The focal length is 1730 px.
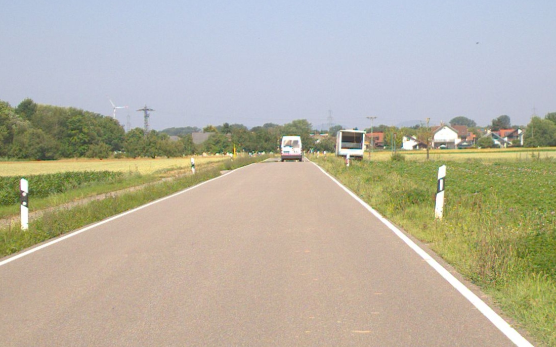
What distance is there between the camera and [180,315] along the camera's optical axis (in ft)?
48.3

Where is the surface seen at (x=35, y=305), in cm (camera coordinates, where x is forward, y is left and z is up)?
(1627, 226, -123)

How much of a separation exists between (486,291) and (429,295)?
2.12 feet

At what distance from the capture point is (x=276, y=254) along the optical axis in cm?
2230

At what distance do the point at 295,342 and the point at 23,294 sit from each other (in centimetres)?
557

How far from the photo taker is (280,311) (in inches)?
582

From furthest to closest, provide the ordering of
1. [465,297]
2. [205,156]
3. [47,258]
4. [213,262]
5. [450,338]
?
1. [205,156]
2. [47,258]
3. [213,262]
4. [465,297]
5. [450,338]

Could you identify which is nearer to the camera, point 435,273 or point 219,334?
point 219,334

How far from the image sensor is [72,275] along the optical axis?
65.1 feet

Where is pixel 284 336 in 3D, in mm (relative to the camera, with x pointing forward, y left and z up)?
(13172, -47, -1233)

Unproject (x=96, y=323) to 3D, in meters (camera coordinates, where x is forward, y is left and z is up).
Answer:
(14.58, 1.52, -1.25)

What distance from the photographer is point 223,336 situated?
13.2 metres

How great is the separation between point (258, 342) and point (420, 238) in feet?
43.0

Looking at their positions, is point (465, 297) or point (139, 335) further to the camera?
point (465, 297)

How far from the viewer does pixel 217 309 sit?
15.1 meters

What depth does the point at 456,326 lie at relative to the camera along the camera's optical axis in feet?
45.8

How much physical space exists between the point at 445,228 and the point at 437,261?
6.36 m

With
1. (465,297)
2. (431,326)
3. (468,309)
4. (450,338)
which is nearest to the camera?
(450,338)

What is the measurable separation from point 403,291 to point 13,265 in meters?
7.07

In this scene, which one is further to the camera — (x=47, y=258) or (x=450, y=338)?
(x=47, y=258)

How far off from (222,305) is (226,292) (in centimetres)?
126

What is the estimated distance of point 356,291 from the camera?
16914 mm

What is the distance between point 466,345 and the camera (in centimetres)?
1272
